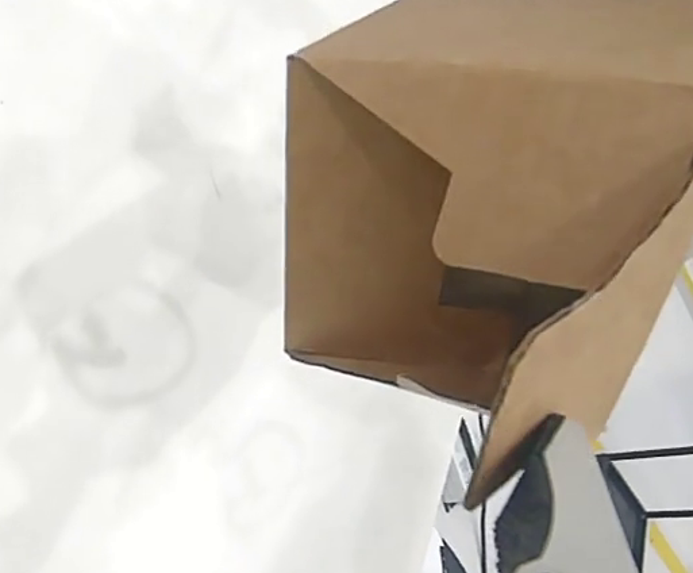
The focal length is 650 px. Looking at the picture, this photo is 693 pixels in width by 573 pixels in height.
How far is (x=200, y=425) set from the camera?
34.0 centimetres

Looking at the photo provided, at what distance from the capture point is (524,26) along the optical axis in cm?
15.9

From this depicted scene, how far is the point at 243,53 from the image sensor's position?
452 millimetres

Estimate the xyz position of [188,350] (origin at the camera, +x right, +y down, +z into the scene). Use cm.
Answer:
(-8.5, 3.4, 34.8)

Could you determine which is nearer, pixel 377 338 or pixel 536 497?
pixel 536 497

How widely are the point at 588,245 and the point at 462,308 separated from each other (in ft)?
0.141

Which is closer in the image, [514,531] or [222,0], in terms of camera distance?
[514,531]

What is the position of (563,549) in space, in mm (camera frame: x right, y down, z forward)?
(31, 37, 94)

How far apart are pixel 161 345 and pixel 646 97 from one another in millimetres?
259

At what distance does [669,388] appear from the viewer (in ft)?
9.875

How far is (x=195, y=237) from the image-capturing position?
0.374 m

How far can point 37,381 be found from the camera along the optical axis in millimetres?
269

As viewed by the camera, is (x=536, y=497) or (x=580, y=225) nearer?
(x=536, y=497)

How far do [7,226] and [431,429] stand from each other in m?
0.366

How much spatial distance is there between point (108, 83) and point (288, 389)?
0.206 metres

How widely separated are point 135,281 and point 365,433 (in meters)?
0.209

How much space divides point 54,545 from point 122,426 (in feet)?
0.219

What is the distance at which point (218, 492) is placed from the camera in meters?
0.337

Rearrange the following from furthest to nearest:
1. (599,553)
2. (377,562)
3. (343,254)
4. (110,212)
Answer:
(377,562) → (110,212) → (343,254) → (599,553)

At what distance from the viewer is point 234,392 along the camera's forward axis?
0.367 m

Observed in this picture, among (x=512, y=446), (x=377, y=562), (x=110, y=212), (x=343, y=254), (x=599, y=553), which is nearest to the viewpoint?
(x=599, y=553)

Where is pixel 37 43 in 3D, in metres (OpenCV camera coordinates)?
(-0.154, -0.124, 0.319)

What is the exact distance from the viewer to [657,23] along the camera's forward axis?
160 mm
